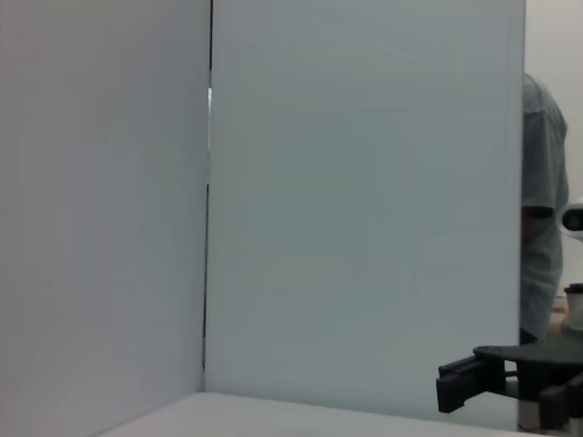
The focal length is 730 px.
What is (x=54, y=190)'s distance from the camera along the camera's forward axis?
27.95 inches

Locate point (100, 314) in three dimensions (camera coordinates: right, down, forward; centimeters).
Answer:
(-20.4, 10.3, 78.0)

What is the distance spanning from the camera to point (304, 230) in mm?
949

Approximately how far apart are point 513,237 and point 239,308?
0.36 metres

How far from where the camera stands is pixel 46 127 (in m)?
0.70

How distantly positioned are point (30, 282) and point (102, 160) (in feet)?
0.54

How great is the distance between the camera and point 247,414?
87.6 cm

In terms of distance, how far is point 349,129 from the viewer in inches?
36.69

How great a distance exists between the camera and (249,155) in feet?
3.21

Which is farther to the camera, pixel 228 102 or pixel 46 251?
pixel 228 102

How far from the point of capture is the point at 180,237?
93.3cm

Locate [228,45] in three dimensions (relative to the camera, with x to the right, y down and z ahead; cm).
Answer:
(-8.7, -23.8, 99.9)

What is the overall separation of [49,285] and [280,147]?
0.37 meters

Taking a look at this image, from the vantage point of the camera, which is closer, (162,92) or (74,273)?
(74,273)

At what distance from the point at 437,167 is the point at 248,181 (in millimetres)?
249

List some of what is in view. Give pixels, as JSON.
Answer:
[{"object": "person", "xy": [543, 216]}]

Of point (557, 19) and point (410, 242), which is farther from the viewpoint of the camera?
point (557, 19)

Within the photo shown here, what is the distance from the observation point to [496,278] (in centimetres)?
86.8
